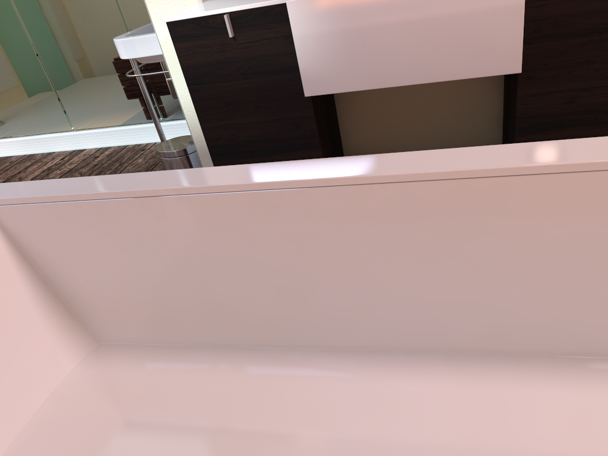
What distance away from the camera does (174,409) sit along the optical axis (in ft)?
3.31

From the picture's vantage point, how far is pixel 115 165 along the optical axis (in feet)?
10.7

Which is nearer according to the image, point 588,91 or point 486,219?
point 486,219

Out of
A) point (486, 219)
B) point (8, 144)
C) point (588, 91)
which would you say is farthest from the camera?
point (8, 144)

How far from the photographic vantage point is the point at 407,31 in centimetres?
146

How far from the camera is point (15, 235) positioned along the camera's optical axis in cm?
111

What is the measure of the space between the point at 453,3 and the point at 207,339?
107cm

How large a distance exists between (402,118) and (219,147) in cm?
73

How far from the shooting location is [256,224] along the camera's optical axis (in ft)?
3.15

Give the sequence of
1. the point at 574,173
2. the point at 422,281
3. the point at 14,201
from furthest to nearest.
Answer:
1. the point at 14,201
2. the point at 422,281
3. the point at 574,173

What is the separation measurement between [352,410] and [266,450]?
165mm

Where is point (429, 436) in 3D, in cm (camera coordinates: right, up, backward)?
(21, -31, -86)

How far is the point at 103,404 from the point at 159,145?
1.67 meters

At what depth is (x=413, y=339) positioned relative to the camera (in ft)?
3.34

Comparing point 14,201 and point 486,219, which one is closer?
point 486,219

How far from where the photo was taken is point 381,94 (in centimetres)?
203

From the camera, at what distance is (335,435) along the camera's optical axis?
90cm

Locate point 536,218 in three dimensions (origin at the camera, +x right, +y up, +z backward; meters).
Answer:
(0.37, 0.05, -0.83)

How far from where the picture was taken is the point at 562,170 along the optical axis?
0.78 m

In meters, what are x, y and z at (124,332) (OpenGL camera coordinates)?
(-0.41, -0.19, -1.19)

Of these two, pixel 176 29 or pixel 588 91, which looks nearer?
pixel 588 91

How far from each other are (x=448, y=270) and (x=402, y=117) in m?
1.27

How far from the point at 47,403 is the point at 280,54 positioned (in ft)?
3.86
